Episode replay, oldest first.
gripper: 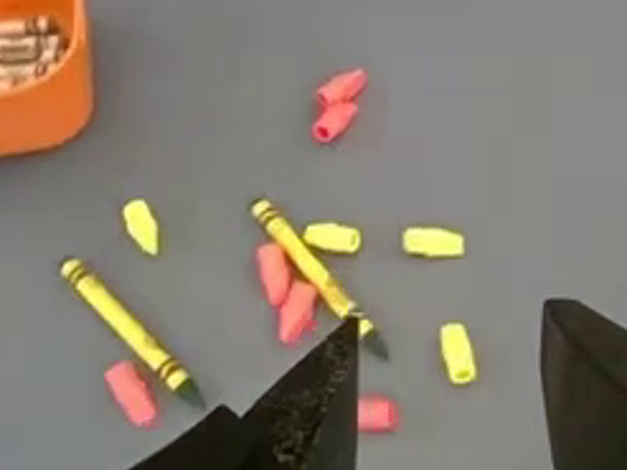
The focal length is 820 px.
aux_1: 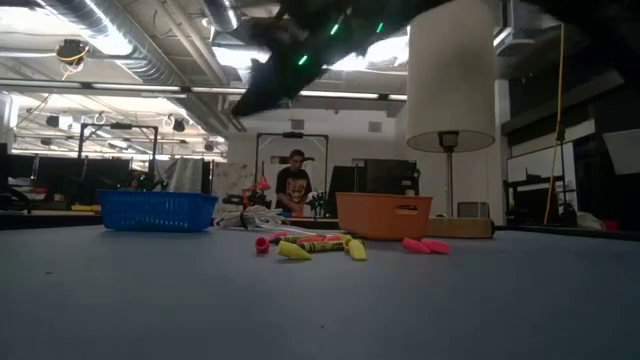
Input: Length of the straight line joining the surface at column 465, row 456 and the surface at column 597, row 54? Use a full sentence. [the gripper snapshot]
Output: As the crow flies, the surface at column 465, row 456 to the surface at column 597, row 54 is 20.2 centimeters.
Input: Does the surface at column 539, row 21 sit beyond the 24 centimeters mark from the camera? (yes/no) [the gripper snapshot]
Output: yes
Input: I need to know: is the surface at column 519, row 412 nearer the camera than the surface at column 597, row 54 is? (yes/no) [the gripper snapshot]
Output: yes
